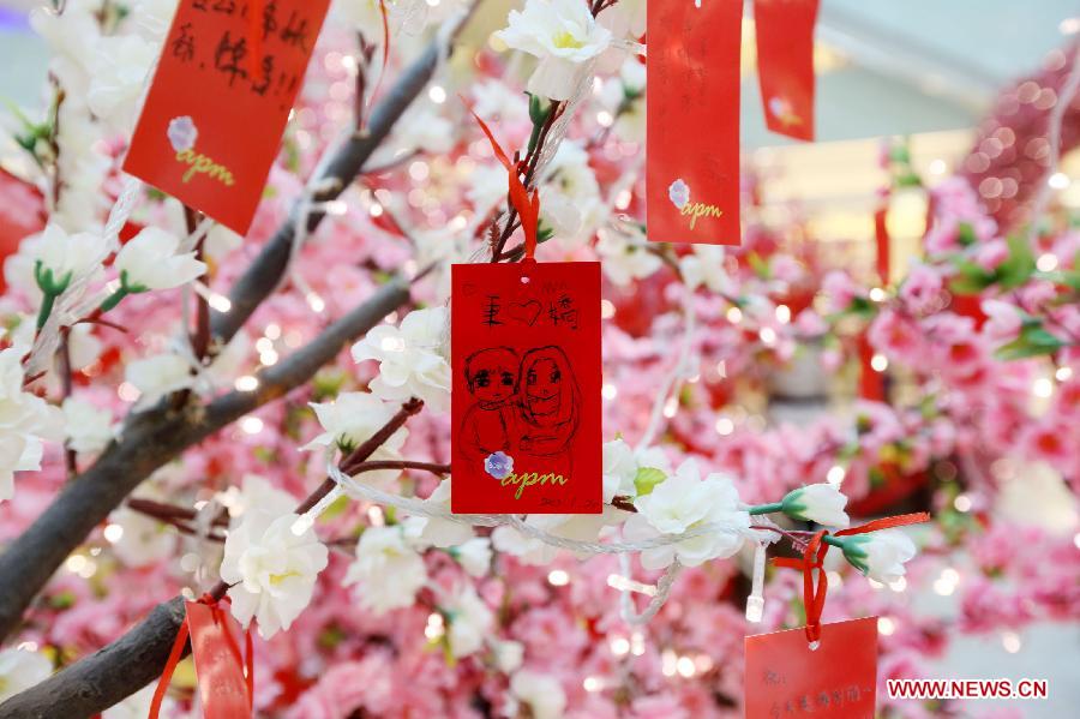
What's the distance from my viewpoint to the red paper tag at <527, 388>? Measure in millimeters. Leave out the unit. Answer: 508
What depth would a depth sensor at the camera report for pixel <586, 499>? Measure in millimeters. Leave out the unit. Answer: 505
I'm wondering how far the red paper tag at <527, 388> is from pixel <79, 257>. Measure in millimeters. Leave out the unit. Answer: 203
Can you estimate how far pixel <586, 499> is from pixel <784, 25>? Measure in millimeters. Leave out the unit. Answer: 286
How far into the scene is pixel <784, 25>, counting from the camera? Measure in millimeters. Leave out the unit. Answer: 660
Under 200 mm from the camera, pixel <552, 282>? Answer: Nope.
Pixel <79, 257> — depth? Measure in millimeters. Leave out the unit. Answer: 563
